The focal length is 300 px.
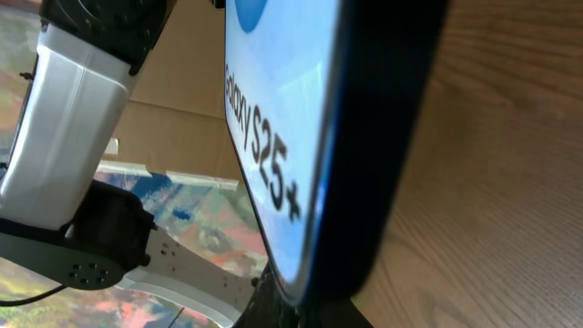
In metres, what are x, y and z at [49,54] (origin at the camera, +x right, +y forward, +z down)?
(-0.144, 0.176, -0.065)

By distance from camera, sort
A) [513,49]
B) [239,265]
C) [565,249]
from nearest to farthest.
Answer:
[565,249] → [513,49] → [239,265]

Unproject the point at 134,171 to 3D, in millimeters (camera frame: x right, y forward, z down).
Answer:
(-484, 923, 28)

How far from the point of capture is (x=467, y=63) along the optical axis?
32.5 centimetres

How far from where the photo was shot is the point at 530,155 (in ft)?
0.82

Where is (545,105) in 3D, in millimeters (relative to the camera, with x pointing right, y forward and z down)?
(214, 244, -48)

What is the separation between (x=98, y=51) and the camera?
0.18 m

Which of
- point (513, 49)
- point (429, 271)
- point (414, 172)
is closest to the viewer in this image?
point (513, 49)

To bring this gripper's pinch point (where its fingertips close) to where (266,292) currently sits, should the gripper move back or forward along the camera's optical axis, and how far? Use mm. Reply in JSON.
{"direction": "back", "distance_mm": 26}

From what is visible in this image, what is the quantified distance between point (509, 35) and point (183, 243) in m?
1.08

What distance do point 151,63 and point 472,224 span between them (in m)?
0.83

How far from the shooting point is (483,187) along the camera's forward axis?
284 mm

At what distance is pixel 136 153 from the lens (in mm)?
899

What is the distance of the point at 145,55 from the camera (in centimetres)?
19.2

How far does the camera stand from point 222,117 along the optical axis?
2.982 ft

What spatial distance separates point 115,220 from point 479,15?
446 millimetres

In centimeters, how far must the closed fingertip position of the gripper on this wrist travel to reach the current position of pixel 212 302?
33.7

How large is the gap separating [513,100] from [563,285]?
158mm

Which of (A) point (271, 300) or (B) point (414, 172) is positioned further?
(B) point (414, 172)

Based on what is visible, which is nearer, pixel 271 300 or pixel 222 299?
pixel 271 300

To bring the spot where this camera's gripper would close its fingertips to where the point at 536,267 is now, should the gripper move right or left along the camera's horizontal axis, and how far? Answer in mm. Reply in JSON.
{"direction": "right", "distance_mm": 196}

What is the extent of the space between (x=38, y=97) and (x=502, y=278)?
1.250 ft

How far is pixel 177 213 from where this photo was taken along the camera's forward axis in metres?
1.03

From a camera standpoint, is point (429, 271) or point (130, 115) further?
point (130, 115)

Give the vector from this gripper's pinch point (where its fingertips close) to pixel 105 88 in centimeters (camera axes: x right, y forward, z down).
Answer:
(-12.3, 10.1, -8.4)

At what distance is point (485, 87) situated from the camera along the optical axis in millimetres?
300
